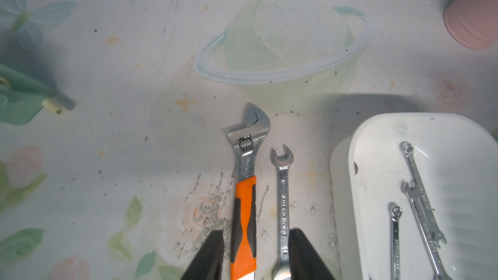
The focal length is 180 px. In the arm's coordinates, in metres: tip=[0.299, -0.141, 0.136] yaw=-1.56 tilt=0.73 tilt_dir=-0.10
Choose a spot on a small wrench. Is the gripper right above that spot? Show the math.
Small wrench: at (411, 192)
Where the gripper would land: (246, 203)
Gap right in the image: about 0.210 m
Gap up in the image: about 0.008 m
Image right, in the arm's axes = (cos(yaw), sin(yaw)) = (cos(-1.56), sin(-1.56)) = (0.011, -1.000)
Image up, in the arm's axes = (-sin(yaw), cos(yaw)) = (1.000, 0.011)
Move = gap right * image right + gap up * image up = 0.210 * (0.011, -1.000) + 0.008 * (1.000, 0.011) = (0.010, -0.210) m
New position = tip + move = (0.299, -0.141) + (0.010, -0.210) = (0.309, -0.351) m
Length of the move = sqrt(0.010^2 + (-0.210)^2) = 0.210 m
Lined up (within 0.02 m)? 0.210 >= 0.02, so no
